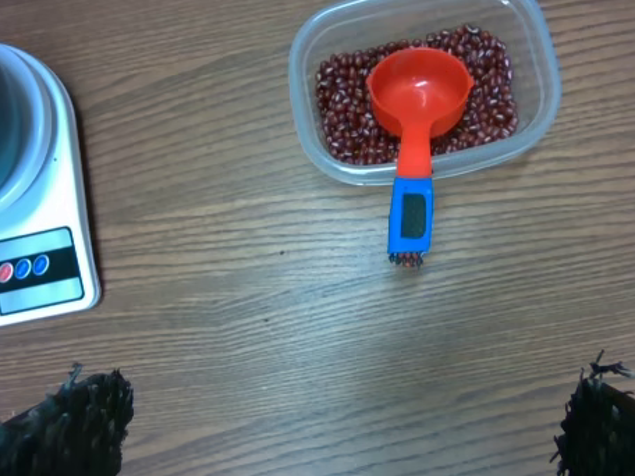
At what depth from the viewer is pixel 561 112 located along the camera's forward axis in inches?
12.68

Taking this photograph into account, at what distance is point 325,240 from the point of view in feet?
1.113

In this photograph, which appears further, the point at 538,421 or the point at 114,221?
the point at 114,221

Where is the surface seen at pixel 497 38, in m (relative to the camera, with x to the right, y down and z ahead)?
(0.123, -0.136, 0.297)

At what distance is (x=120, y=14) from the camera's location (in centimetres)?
38.4

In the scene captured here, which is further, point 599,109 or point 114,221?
point 114,221

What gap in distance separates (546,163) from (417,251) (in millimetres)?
156

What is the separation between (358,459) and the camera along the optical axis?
31.9cm

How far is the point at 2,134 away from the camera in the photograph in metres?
0.310

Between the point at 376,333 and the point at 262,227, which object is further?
the point at 262,227

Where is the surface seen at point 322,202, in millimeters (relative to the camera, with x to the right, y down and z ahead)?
(4, -27, 342)

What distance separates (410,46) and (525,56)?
0.254 ft

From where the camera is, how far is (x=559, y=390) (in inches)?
11.94

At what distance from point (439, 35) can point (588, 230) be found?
0.574 ft

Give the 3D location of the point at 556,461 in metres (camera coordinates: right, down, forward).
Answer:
(0.165, 0.155, 0.300)

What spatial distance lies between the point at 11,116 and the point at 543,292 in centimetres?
38.8

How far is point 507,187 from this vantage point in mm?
323

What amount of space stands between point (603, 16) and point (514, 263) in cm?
20.4

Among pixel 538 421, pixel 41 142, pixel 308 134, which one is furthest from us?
pixel 41 142

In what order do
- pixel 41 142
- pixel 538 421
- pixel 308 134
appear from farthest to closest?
pixel 41 142 → pixel 538 421 → pixel 308 134

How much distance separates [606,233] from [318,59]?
23.8 centimetres

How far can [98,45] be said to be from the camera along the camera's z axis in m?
0.384

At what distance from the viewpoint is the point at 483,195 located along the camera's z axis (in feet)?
1.066
